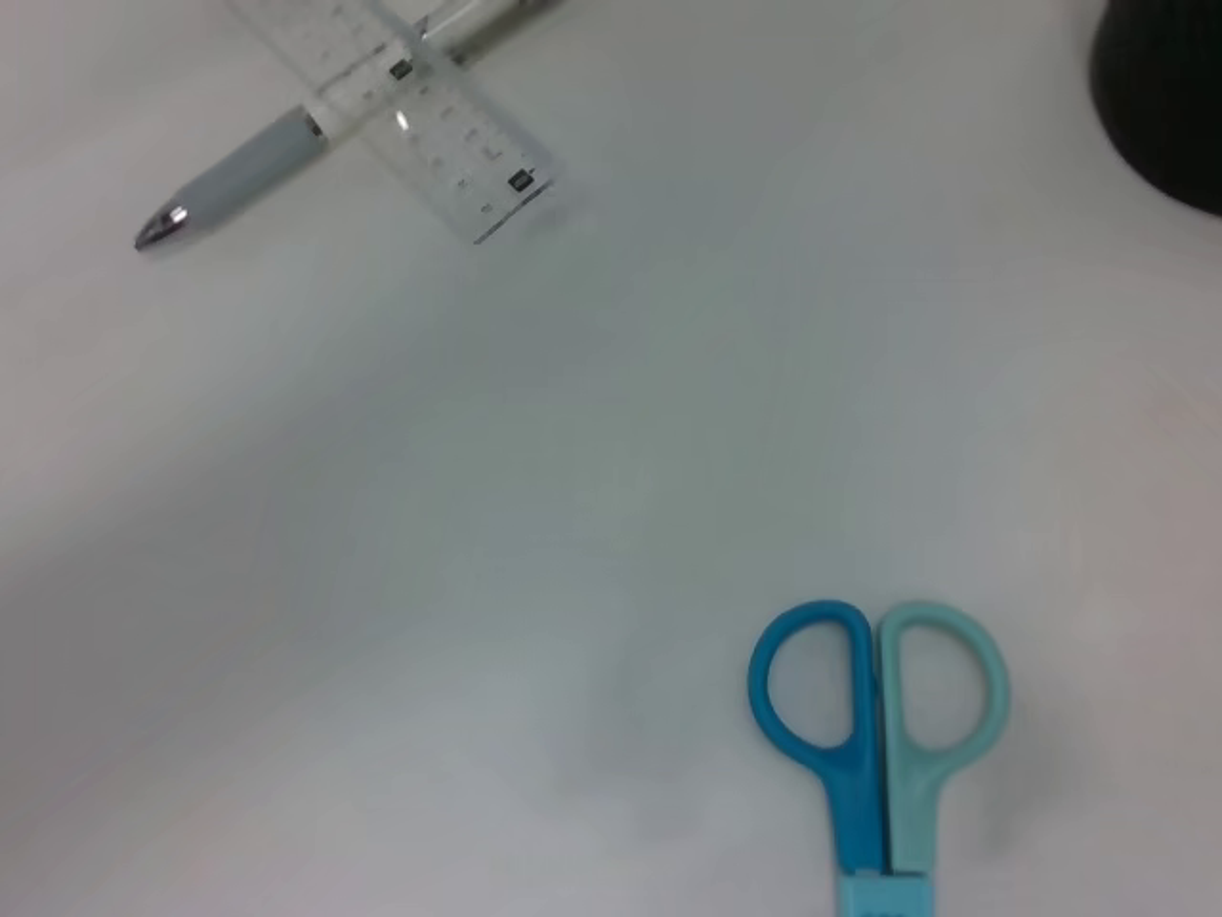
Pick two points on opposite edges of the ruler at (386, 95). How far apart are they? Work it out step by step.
Actual size ~ 3.0 cm
Edge pixels: (351, 132), (433, 46)
Apparent size = sqrt((433 - 351)**2 + (132 - 46)**2) = 119 px
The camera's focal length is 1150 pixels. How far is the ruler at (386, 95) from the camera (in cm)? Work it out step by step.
Distance from the camera = focal length * actual size / apparent size = 1150 * 3.0 / 119 = 29.0 cm
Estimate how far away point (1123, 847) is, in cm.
23.0
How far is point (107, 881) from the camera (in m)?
0.252
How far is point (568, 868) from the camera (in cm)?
24.1
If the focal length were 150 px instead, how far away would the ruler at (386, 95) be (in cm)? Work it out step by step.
Distance from the camera = focal length * actual size / apparent size = 150 * 3.0 / 119 = 3.8 cm
